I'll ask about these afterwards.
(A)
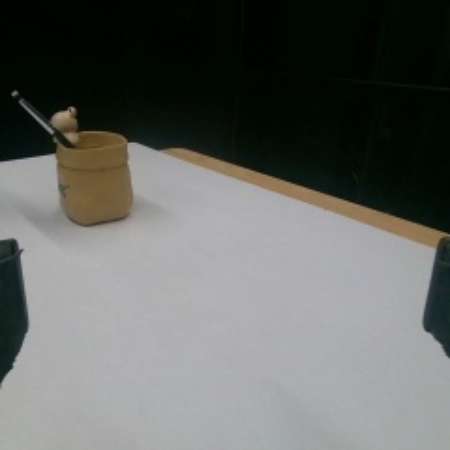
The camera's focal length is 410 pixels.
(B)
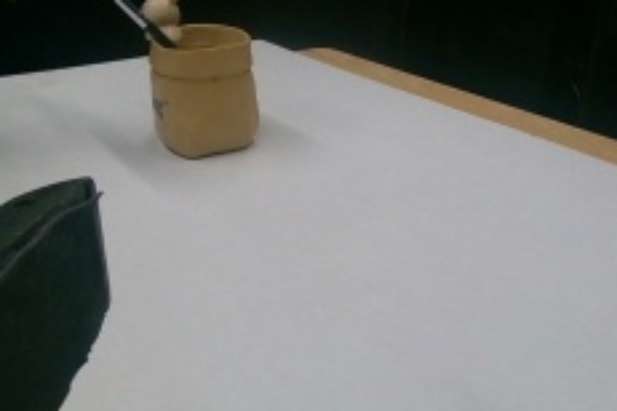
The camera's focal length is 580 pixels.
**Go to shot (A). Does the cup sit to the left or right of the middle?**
Left

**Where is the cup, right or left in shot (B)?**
Left

